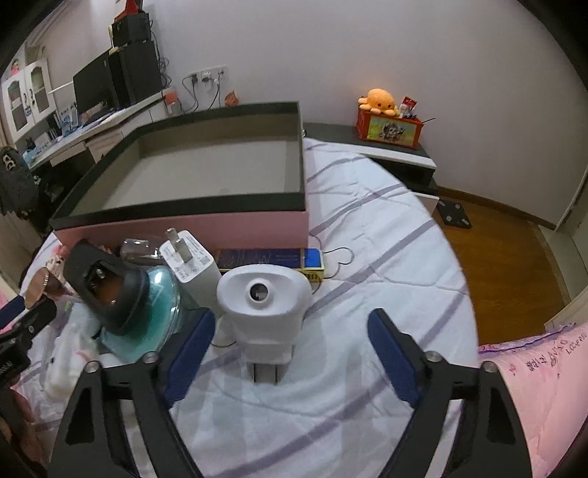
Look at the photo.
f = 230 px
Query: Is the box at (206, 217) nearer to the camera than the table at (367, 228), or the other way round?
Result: The box.
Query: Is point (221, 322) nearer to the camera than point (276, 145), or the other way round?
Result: Point (221, 322).
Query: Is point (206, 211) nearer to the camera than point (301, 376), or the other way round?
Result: Point (301, 376).
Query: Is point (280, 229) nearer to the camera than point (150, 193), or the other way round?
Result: Point (280, 229).
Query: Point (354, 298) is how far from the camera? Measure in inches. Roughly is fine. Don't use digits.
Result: Six inches.
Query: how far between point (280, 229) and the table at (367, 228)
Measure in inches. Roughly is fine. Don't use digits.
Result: Three inches.
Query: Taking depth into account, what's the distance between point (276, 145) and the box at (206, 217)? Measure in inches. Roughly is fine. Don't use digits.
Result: Eight inches.
